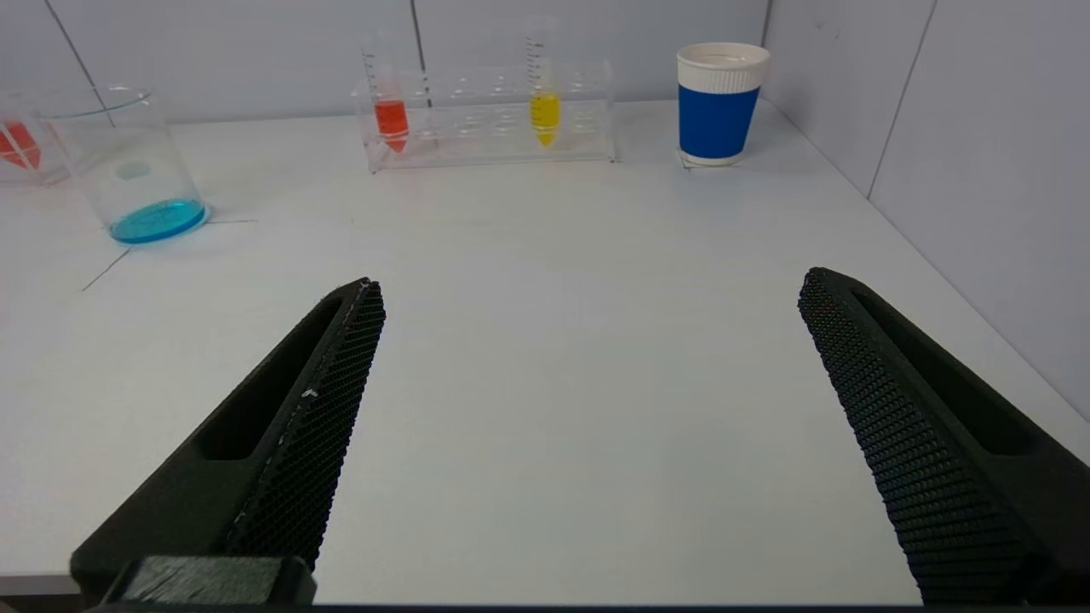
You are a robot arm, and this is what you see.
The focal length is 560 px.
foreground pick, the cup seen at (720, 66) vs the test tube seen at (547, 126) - the cup
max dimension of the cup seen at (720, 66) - 10.8 cm
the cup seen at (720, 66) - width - 6.3 cm
